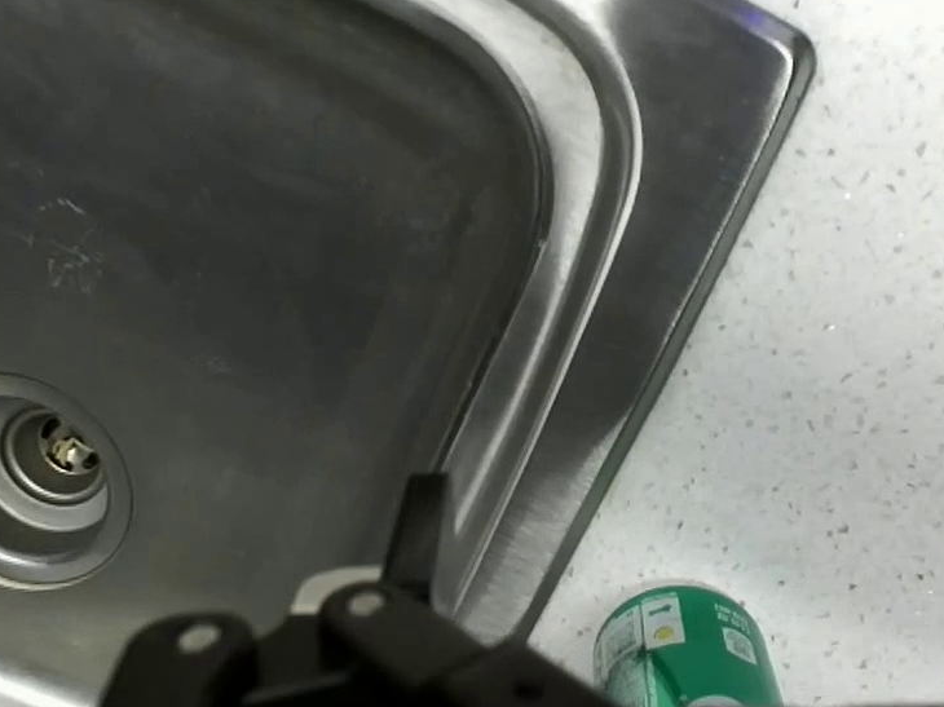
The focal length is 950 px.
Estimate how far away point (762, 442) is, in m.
0.305
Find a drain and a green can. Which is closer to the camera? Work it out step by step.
Drain: at (12, 480), depth ≈ 46.0 cm
Green can: at (684, 663), depth ≈ 28.8 cm
Depths: 28.8 < 46.0
Closer to the camera: green can
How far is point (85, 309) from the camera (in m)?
0.416
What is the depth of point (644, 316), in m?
0.273
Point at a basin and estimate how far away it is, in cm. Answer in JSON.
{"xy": [207, 230], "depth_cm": 40.0}
